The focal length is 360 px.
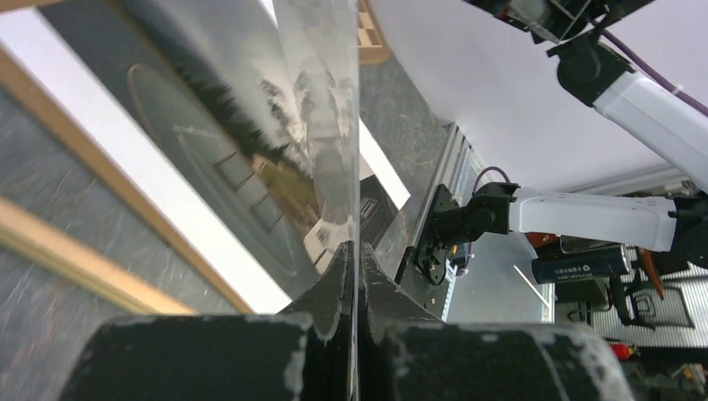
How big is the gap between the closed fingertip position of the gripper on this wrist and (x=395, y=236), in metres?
0.429

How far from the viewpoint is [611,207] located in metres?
0.477

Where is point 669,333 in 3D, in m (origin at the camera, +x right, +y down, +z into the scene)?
(2.862, 1.213, 3.317)

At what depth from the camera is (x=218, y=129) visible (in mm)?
380

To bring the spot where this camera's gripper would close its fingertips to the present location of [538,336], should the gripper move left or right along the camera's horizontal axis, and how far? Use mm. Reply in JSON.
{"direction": "right", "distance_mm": 18}

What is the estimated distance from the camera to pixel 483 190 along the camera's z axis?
586mm

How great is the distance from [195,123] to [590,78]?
17.30 inches

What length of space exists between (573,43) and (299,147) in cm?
33.6

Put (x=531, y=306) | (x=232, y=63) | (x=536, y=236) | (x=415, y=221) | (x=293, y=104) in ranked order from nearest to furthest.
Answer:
(x=232, y=63), (x=293, y=104), (x=415, y=221), (x=531, y=306), (x=536, y=236)

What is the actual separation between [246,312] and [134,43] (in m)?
0.278

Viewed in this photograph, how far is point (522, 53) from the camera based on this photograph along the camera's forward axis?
2.260ft

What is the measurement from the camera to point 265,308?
0.374 meters

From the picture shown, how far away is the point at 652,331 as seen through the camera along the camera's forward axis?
3.376 m

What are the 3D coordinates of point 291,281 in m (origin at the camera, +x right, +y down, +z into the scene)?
(-0.076, 0.088, 0.404)

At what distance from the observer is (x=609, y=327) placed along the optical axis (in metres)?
3.587

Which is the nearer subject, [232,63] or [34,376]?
[34,376]

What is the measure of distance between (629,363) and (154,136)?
487.5cm

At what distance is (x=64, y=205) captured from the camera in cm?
28.0

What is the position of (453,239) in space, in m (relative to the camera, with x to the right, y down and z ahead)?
(0.160, 0.063, 0.618)

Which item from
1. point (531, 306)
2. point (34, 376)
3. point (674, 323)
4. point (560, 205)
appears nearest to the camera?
point (34, 376)

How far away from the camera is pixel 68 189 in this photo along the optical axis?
0.284m

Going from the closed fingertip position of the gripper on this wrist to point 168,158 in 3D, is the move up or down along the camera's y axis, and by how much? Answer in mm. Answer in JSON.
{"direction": "up", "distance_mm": 60}

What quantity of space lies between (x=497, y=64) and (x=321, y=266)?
0.555 m

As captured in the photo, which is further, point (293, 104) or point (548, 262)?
point (548, 262)

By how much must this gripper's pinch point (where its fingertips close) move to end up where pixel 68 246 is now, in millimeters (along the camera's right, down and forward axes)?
(-209, 13, 111)

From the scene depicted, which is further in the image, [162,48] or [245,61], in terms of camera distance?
[245,61]

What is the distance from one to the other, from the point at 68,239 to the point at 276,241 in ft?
0.608
